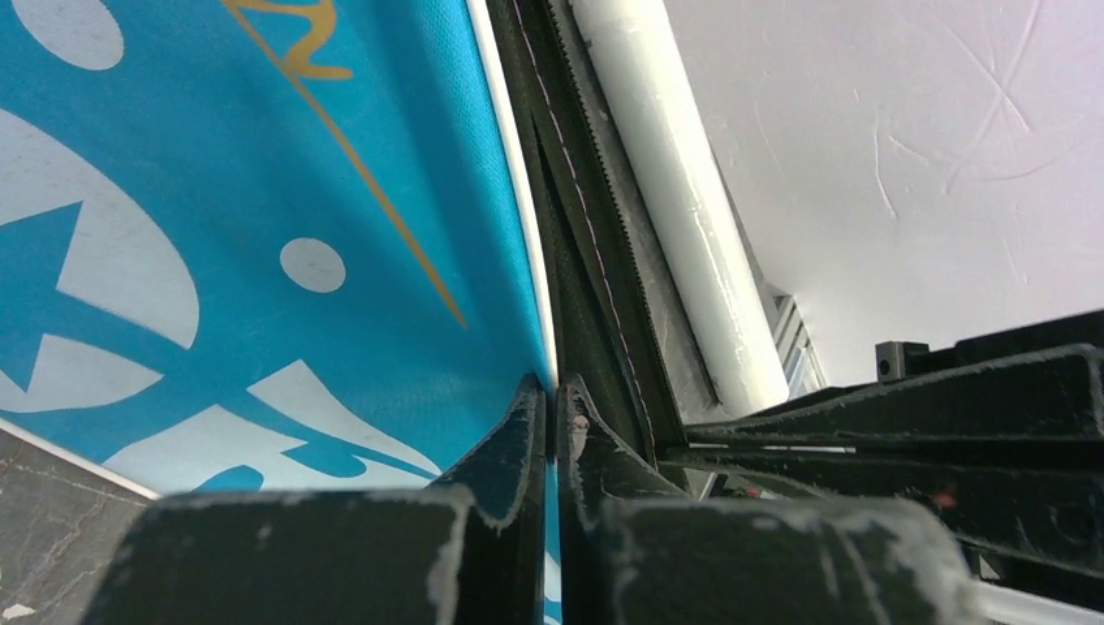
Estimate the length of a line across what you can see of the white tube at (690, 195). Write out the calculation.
Physical size ≈ 6.6 cm
Edge pixels: (648, 211), (722, 183)
Apparent size = √((722 − 648)² + (211 − 183)²) = 79 px
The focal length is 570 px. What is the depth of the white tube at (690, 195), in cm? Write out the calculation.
Depth = focal length × physical size ÷ apparent size = 570 × 6.6 ÷ 79 = 47.6 cm
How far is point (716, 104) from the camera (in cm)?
59.4
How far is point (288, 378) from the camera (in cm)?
18.9
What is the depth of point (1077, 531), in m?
0.13
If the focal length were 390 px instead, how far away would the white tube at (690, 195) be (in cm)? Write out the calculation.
Depth = focal length × physical size ÷ apparent size = 390 × 6.6 ÷ 79 = 32.6 cm
